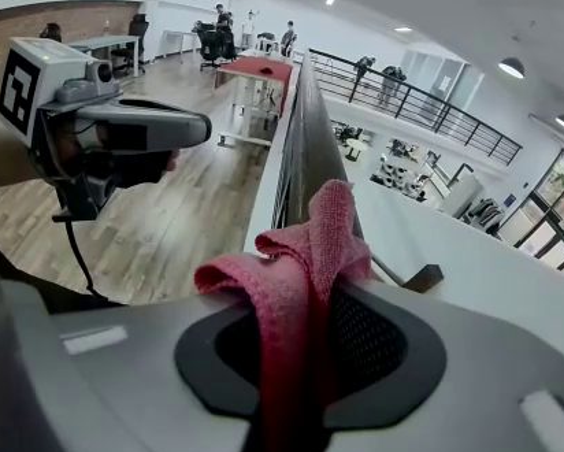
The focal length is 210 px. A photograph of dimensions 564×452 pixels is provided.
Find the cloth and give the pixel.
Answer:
[295,270]

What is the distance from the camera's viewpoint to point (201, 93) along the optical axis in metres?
2.725

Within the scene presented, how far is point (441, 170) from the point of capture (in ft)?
22.173

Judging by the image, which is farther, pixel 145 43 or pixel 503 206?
pixel 503 206

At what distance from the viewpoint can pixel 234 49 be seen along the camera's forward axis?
3530mm

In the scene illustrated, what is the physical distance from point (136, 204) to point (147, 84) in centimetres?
301.1

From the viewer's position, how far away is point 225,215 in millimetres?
1310

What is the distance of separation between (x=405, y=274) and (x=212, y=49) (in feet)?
16.226

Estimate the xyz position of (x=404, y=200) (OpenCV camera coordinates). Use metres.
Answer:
(1.287, -0.226, 1.930)

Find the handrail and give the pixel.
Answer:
(308, 143)

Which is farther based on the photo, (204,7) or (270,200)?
(204,7)

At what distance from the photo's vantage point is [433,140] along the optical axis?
11.902 feet

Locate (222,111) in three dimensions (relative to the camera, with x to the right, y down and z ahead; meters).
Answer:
(-0.813, -1.415, 2.369)

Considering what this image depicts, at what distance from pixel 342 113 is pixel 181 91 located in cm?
296.7

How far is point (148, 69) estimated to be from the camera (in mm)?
3419

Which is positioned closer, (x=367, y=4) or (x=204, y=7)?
(x=367, y=4)

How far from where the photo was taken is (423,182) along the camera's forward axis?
5298mm

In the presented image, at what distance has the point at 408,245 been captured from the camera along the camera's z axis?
1788 millimetres

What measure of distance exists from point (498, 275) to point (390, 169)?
450.2cm
